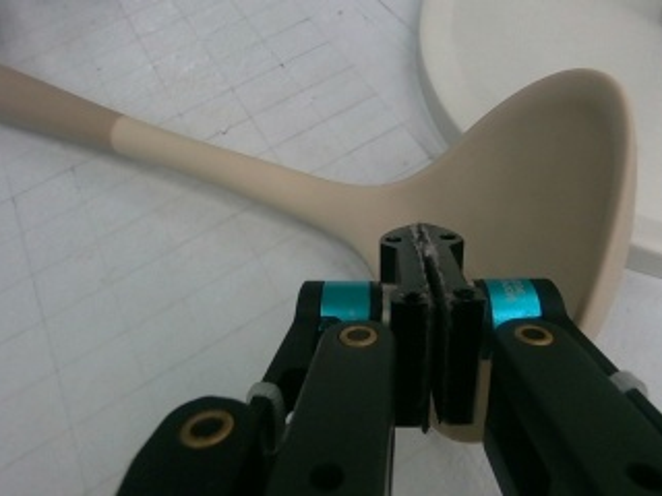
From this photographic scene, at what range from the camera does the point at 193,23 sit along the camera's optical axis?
218 millimetres

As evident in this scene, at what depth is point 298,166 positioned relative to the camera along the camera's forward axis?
0.556 feet

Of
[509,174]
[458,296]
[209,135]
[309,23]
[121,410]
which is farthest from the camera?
[309,23]

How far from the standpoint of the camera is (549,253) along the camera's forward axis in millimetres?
91

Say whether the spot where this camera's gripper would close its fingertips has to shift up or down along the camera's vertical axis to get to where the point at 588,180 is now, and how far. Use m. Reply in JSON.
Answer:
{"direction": "up", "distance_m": 0.019}

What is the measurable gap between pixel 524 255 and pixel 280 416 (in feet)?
0.21

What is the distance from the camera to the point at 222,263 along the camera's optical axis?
15.6cm

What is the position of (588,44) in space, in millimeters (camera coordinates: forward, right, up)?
(159, 96, 76)

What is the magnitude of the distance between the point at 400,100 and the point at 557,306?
4.89 inches

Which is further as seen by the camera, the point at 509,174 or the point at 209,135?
the point at 209,135

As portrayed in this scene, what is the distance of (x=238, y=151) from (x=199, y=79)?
4.7cm

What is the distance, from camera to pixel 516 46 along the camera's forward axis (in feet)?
0.54

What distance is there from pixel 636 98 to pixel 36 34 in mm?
269

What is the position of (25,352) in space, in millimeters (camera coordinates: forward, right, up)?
(154, -98, -34)

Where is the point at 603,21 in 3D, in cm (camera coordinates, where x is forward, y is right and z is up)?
(16.3, 10.5, 8.7)

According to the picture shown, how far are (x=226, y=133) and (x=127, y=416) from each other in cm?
10.7

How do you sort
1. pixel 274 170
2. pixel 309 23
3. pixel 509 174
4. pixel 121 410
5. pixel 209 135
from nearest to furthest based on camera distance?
pixel 509 174, pixel 121 410, pixel 274 170, pixel 209 135, pixel 309 23

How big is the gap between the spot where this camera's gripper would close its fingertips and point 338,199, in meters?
0.05

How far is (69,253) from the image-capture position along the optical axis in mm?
169

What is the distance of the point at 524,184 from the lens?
9.8 centimetres

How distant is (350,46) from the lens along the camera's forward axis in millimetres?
194

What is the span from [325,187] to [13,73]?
0.483 ft

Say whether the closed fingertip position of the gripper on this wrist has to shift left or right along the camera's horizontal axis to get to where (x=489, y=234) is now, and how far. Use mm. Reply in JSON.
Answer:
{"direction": "right", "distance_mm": 20}

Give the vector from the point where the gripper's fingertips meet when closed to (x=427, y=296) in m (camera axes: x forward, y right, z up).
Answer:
(-0.037, -0.003, -0.002)

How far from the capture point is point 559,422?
0.05 meters

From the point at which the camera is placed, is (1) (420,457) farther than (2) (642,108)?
No

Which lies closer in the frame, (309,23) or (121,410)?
(121,410)
